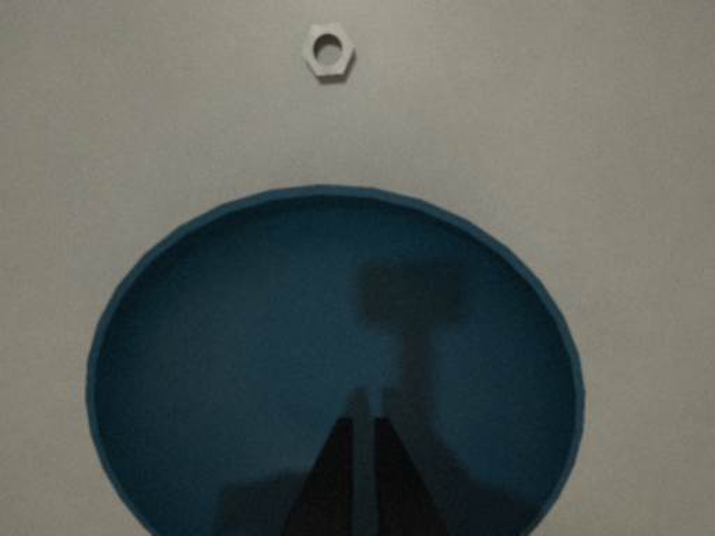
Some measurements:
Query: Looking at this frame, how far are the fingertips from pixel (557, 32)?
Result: Around 15.8 centimeters.
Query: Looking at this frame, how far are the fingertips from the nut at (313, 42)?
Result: Around 13.6 centimeters.
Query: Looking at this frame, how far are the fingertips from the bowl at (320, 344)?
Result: Around 5.6 centimeters.
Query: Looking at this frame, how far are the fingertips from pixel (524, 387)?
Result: Around 7.1 centimeters.
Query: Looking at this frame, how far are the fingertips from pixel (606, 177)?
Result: Around 13.5 centimeters.
